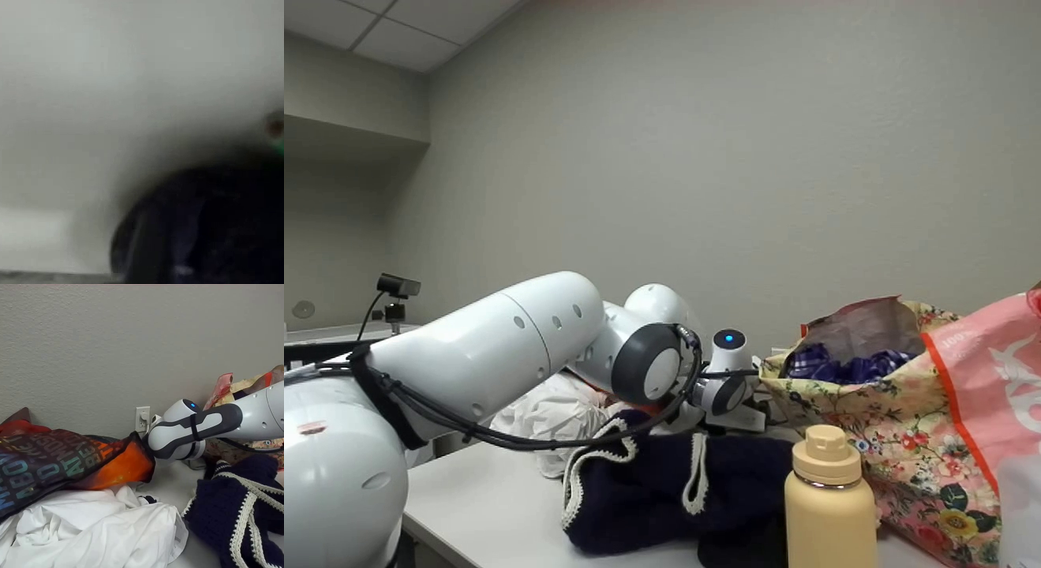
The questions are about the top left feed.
Of the two, the bunched dark navy cloth located at (257, 239) and the white table located at (3, 12), which one is farther back?
The bunched dark navy cloth.
Is point (17, 124) further away from the camera than point (102, 242)? Return a boolean.
False
which is deeper point (98, 191) or point (35, 91)
Point (98, 191).
Checking: how far is point (197, 71) from my camera right now in cm? Roughly is fine. Don't use digits.
Fourteen centimetres.
